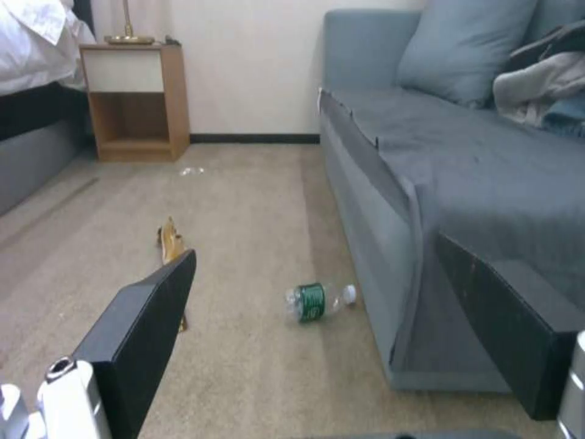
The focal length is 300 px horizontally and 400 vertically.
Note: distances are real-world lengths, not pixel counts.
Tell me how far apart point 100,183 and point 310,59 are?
4.004 feet

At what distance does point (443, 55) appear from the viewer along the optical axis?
1149 mm

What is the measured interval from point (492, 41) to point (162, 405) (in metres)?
1.243

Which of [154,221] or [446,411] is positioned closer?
[446,411]

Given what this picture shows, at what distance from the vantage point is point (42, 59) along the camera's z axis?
1199 millimetres

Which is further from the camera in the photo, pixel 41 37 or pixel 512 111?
pixel 41 37

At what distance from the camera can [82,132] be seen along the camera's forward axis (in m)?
1.704

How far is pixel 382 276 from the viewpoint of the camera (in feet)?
1.730

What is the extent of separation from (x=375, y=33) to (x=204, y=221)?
116.8cm

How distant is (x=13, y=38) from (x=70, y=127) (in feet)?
1.673

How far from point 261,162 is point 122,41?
0.799 metres

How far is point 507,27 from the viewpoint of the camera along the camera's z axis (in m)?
0.985

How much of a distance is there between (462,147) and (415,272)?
292 mm

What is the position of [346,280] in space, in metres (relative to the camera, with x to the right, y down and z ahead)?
(0.149, 0.131, 0.824)

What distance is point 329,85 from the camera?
5.423 ft

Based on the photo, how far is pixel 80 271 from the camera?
0.837 metres

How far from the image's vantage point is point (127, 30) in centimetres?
151.3

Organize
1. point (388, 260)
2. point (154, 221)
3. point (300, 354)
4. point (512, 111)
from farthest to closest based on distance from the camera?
point (154, 221)
point (512, 111)
point (300, 354)
point (388, 260)

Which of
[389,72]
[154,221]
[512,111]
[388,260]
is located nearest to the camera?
[388,260]

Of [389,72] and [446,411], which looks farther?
[389,72]

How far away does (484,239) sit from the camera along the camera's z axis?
396 millimetres

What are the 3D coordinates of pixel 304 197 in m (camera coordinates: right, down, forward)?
(0.050, -0.059, 1.258)

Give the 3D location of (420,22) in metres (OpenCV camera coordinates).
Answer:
(0.638, -0.729, 1.482)
